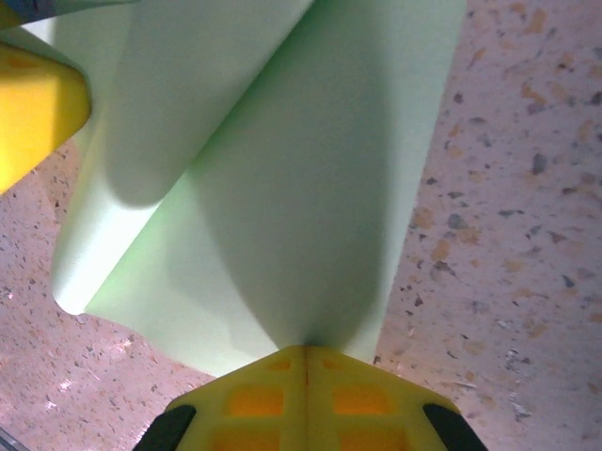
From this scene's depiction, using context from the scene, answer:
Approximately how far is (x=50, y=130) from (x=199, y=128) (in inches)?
1.53

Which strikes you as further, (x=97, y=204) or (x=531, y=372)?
(x=97, y=204)

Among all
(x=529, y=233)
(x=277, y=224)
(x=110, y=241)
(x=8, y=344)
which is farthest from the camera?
(x=8, y=344)

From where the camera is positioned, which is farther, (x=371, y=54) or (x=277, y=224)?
(x=277, y=224)

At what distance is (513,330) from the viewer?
0.225 feet

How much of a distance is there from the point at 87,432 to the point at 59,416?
2.1 cm

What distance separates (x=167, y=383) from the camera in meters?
0.129

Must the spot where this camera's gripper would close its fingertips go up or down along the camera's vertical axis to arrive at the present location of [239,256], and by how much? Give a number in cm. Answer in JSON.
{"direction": "up", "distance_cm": 2.8}

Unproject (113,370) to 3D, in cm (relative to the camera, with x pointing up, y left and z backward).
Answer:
(-5.6, 7.4, -14.4)

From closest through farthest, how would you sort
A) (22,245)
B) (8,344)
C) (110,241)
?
(110,241), (22,245), (8,344)

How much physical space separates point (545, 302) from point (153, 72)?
9.3 cm

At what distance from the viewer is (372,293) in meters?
0.080

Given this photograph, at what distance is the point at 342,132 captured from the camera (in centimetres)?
7.0

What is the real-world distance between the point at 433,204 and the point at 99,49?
0.085 meters

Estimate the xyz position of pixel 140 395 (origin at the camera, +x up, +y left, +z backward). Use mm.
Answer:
(-64, 62, -140)

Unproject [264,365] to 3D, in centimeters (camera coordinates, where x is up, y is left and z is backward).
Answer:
(-2.9, 0.8, -7.9)

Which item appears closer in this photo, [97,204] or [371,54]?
[371,54]

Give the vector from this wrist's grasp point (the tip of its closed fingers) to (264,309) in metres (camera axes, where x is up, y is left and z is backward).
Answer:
(0.014, 0.011, -0.001)

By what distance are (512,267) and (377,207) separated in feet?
0.086

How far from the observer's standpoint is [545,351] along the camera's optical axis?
0.067 metres

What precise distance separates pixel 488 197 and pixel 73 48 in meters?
0.098

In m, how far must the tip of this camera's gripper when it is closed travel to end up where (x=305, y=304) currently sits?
0.017

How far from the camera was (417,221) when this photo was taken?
7.1cm

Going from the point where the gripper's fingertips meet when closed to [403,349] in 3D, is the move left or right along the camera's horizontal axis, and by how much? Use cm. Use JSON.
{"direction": "right", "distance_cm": 2.1}

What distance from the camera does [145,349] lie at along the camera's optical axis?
0.128 metres

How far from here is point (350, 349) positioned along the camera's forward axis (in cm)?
8.7

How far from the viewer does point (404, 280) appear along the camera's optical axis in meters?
0.075
